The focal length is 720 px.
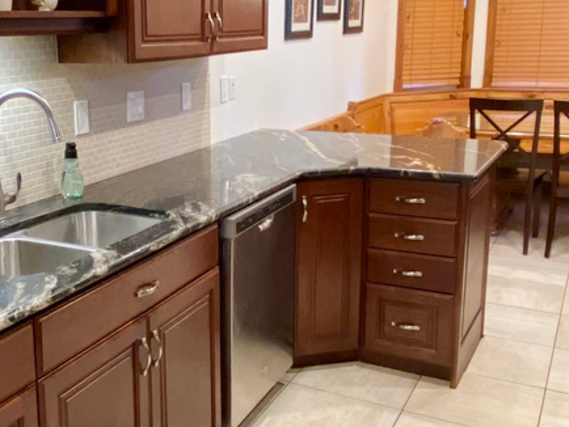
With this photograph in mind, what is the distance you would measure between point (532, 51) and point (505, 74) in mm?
254

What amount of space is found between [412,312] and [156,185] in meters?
1.19

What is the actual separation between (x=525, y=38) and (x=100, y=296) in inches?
207

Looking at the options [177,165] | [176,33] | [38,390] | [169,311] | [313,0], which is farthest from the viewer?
[313,0]

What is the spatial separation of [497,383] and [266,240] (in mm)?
1220

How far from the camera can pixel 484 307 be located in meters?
3.54

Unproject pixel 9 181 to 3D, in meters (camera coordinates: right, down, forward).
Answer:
(-0.86, -0.10, 2.14)

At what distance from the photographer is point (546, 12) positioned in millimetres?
6044

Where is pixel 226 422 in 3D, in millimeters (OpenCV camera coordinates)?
(-205, 699, 2444)

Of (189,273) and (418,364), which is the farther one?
(418,364)

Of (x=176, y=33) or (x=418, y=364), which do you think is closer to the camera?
(x=176, y=33)

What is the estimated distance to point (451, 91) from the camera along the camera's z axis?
6217 mm

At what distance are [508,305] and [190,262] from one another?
231cm

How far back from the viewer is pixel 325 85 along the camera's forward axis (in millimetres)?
4709

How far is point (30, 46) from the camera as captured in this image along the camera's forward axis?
2.14 metres

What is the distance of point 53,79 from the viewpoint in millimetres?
2256

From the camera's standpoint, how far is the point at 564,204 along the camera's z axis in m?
5.93

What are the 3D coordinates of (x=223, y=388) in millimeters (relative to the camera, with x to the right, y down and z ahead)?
(-211, 578, 2408)

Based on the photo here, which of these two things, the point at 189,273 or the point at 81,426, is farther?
the point at 189,273

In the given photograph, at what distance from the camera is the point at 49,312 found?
1.49 metres

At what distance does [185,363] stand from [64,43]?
3.60 feet

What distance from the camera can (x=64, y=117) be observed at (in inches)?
91.7

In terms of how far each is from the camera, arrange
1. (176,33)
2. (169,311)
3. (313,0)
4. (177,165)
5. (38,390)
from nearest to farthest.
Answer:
(38,390) → (169,311) → (176,33) → (177,165) → (313,0)
